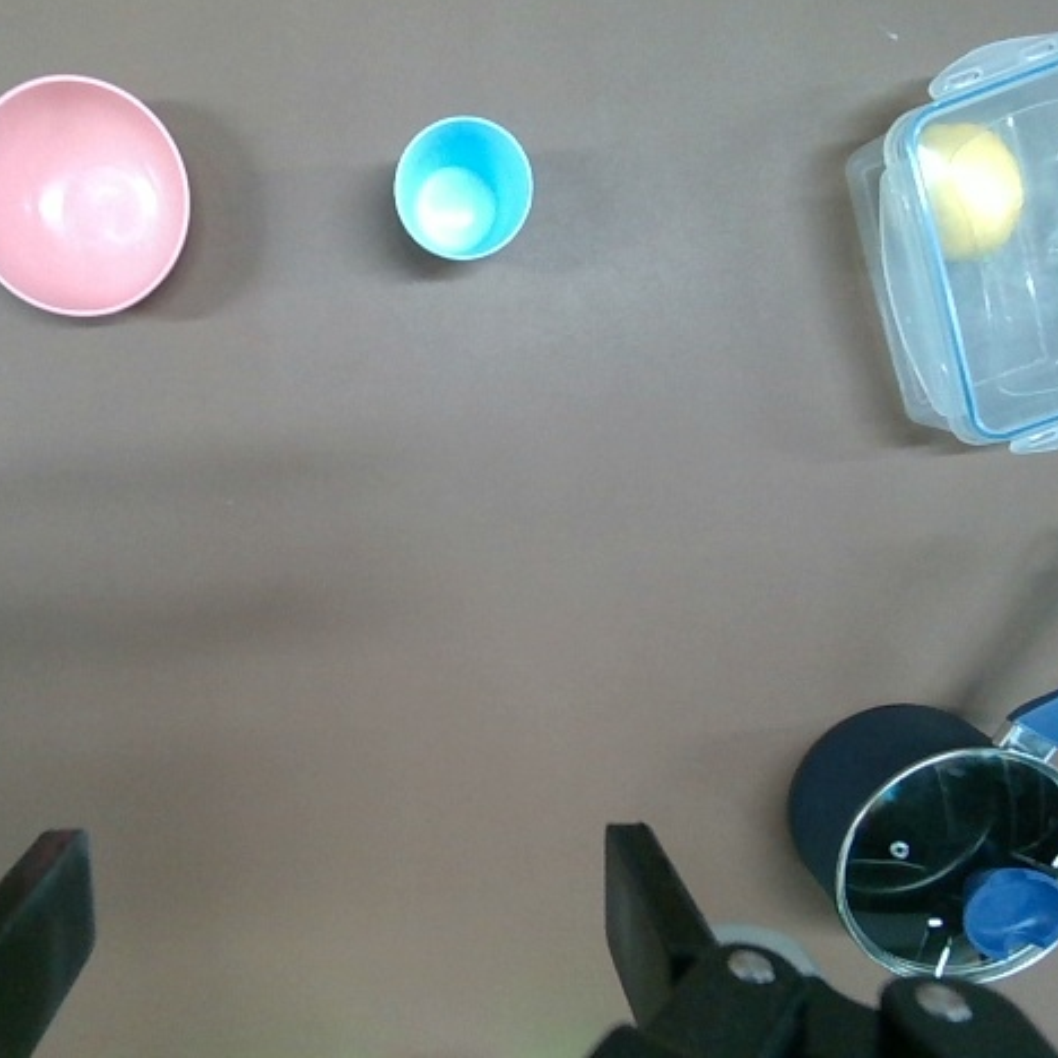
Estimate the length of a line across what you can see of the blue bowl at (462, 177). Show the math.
True size ~ 8.3 cm
Edge pixels: (463, 118), (463, 258)
Size in the image = 258 - 118 = 140 px
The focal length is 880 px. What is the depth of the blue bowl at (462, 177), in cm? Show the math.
Depth = focal length * true size / size in the image = 880 * 8.3 / 140 = 52.2 cm
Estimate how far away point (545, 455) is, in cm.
59.1
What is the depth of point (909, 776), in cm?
55.5
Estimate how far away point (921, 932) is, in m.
0.588
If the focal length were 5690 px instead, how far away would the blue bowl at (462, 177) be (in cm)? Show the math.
Depth = focal length * true size / size in the image = 5690 * 8.3 / 140 = 337.3 cm
